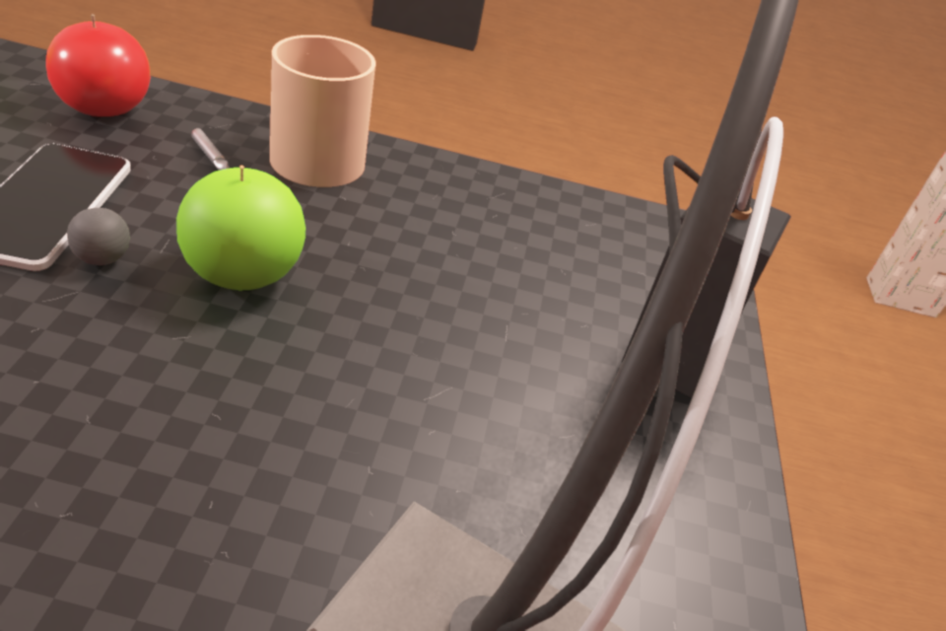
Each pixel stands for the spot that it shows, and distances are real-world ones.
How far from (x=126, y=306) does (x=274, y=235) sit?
10.8 cm

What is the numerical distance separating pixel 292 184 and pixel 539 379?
0.271 m

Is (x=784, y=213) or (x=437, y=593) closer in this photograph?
(x=437, y=593)

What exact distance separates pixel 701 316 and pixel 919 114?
2.810 meters

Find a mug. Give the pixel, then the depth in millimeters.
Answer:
[320, 109], 628 millimeters

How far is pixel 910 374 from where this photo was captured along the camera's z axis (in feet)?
5.608

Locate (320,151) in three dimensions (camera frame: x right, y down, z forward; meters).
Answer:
(-0.121, -0.130, 0.651)

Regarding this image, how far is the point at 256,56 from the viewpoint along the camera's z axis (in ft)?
7.462

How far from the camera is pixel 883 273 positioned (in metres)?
1.881

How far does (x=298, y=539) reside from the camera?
423 millimetres

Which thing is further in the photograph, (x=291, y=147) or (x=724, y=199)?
(x=291, y=147)

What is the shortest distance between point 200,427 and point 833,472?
4.205 ft

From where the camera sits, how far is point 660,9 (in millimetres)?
3210

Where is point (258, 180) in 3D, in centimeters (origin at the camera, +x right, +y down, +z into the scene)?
(-13.8, -8.7, 52.9)

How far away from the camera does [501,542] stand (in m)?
0.444

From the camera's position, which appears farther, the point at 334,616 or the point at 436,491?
the point at 436,491

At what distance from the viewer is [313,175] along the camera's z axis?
2.182 ft

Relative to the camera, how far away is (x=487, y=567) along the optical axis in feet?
1.084
